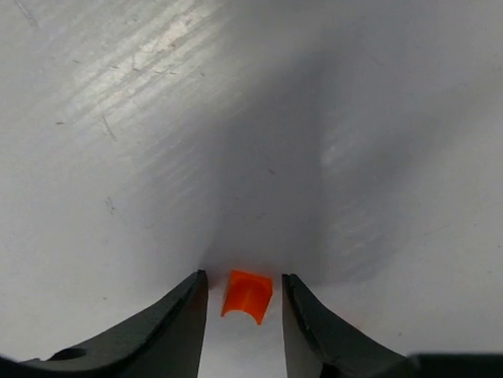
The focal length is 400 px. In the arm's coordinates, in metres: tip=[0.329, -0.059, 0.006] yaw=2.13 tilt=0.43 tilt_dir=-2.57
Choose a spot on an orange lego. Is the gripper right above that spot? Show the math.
Orange lego: pixel (247, 295)
Spot straight below the gripper: (243, 280)
Offset right in the picture ≈ 0.002 m
Offset up in the picture ≈ -0.005 m
Picture right, in the arm's axes = (cos(yaw), sin(yaw)) = (cos(2.13), sin(2.13)) = (-0.531, 0.848)
Picture up, in the arm's axes = (-sin(yaw), cos(yaw)) = (-0.848, -0.531)
Move = offset right · picture right + offset up · picture up = 0.002 · (-0.531, 0.848) + (-0.005) · (-0.848, -0.531) = (0.003, 0.004) m
Target = tip + move = (0.329, -0.059) + (0.003, 0.004) = (0.332, -0.055) m
Length of the move = √(0.003² + 0.004²) = 0.005 m
Lined up (within 0.02 m)? 0.005 < 0.02, so yes
